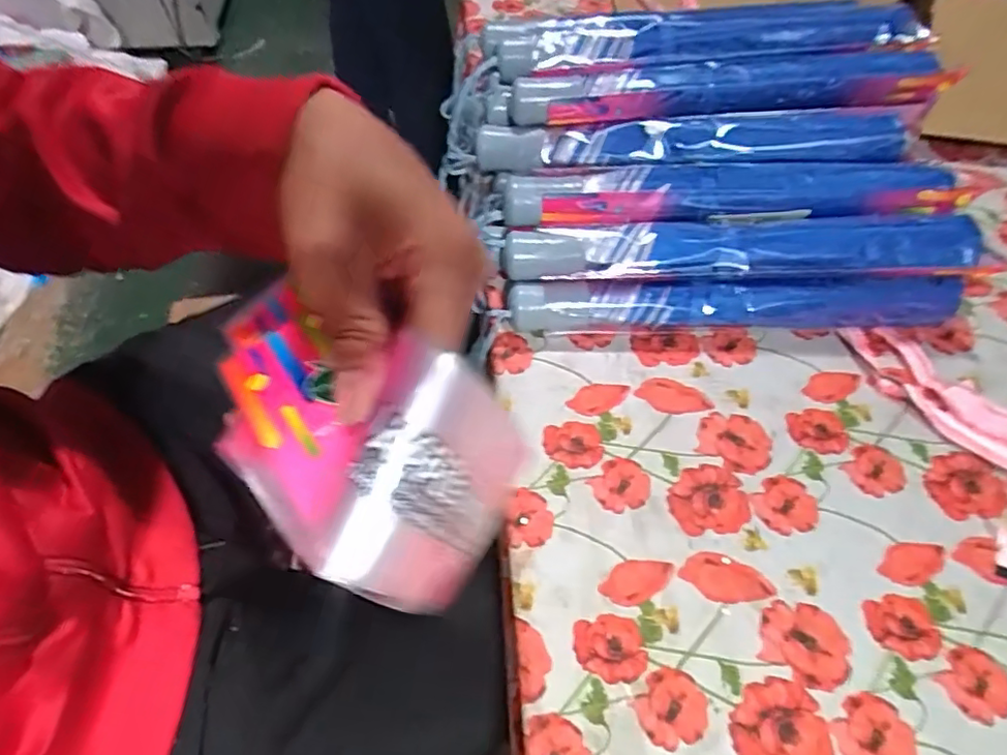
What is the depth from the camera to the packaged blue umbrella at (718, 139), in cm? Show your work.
Edge pixels: (477, 147), (909, 134)
True size across the view ≈ 35.5 cm
Size in the image = √((909 − 477)² + (147 − 134)²) = 432 px
Focal length ≈ 600 px
Depth = focal length × true size / size in the image = 600 × 35.5 / 432 = 49.3 cm
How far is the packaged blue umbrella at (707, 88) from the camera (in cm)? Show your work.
Edge pixels: (512, 102), (958, 73)
True size across the view ≈ 36.1 cm
Size in the image = √((958 − 512)² + (102 − 73)²) = 447 px
Depth = focal length × true size / size in the image = 600 × 36.1 / 447 = 48.5 cm
